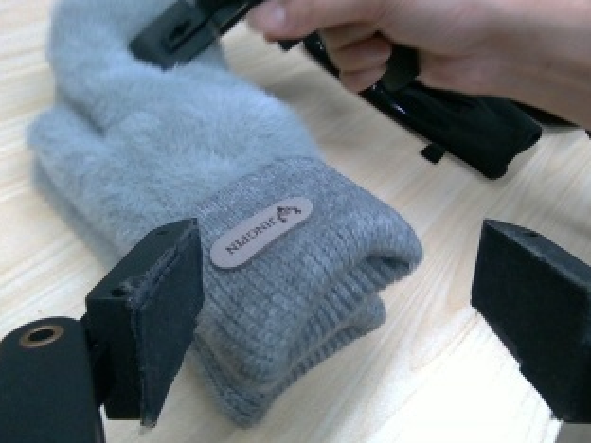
- farthest of the spot at [305, 192] and the spot at [434, 383]: spot at [434, 383]
- the spot at [506, 133] depth (cm): 29.6
- lens-to-spot at [362, 398] distance (cm): 18.0
- the spot at [470, 38] range from camera (cm): 19.6
- the spot at [273, 392] depth (from camera) (cm): 15.8
- the spot at [137, 417] depth from viewpoint (cm): 7.1
- distance the spot at [273, 392] to the spot at [434, 383] (cm): 8.1
